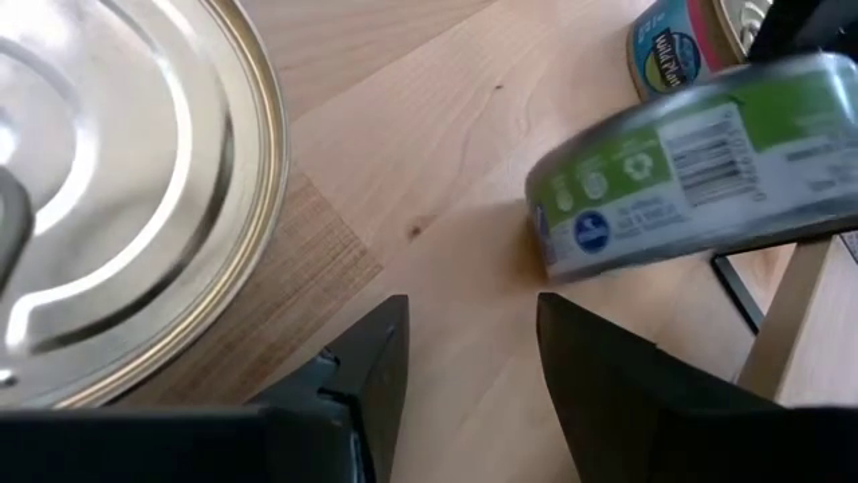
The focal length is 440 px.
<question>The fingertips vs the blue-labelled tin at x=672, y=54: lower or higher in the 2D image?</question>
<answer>lower</answer>
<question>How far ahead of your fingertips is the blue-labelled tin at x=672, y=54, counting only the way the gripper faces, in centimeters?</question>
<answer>10.6</answer>
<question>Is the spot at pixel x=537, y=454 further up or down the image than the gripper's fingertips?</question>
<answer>down</answer>
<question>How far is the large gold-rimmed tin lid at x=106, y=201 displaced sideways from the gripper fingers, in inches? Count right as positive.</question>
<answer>-3.0</answer>
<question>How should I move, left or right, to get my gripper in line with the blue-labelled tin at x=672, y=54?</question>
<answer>right</answer>
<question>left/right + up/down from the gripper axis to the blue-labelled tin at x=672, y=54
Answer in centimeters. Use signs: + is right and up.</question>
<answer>9.5, 6.5</answer>
